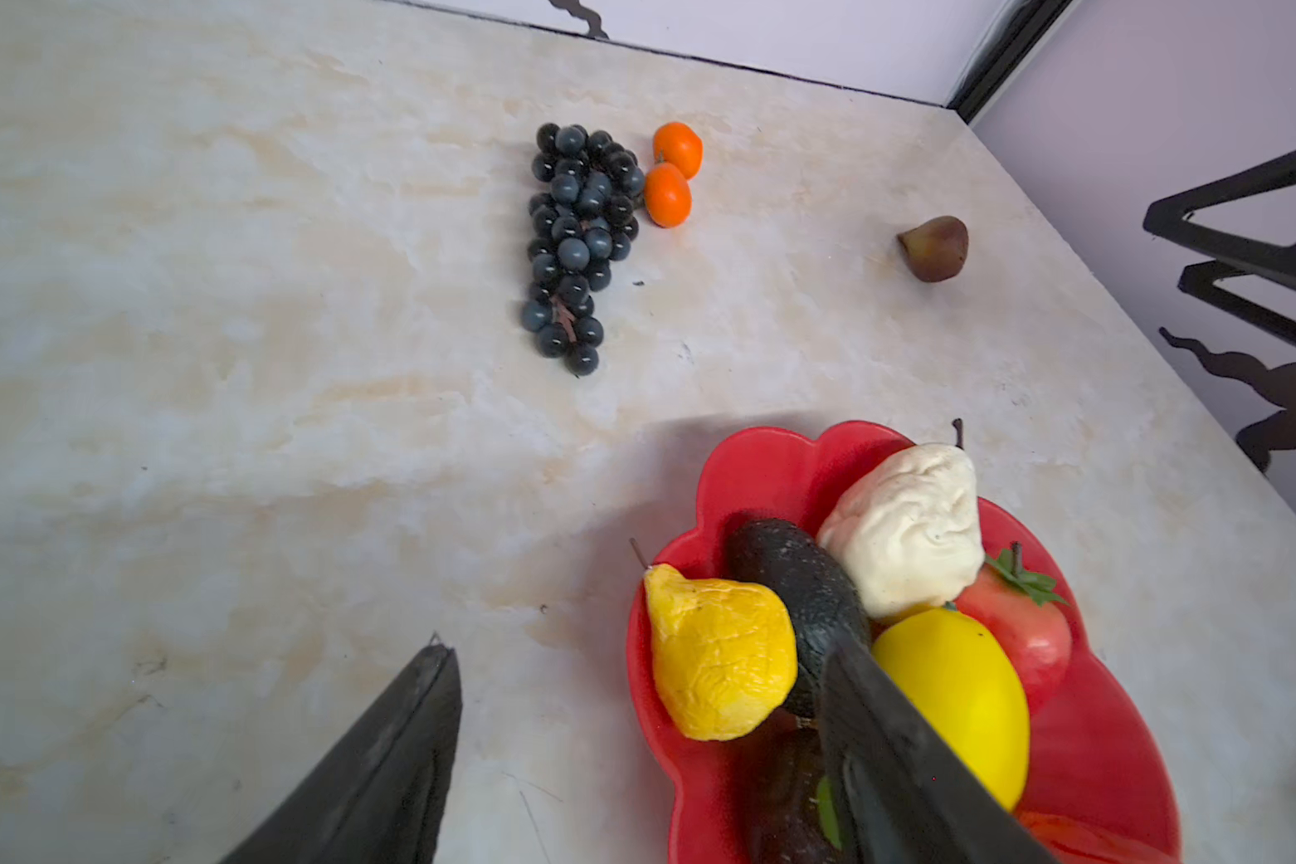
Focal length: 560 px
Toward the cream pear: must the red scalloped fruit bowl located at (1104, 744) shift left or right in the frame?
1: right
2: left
2

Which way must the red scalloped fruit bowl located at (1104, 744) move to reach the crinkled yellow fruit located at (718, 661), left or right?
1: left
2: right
1

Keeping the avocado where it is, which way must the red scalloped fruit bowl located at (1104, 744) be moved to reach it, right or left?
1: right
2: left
2

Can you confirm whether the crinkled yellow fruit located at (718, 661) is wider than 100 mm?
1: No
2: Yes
1

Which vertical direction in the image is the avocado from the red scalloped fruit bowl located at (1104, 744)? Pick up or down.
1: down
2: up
2

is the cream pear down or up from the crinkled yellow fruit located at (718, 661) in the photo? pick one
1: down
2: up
2

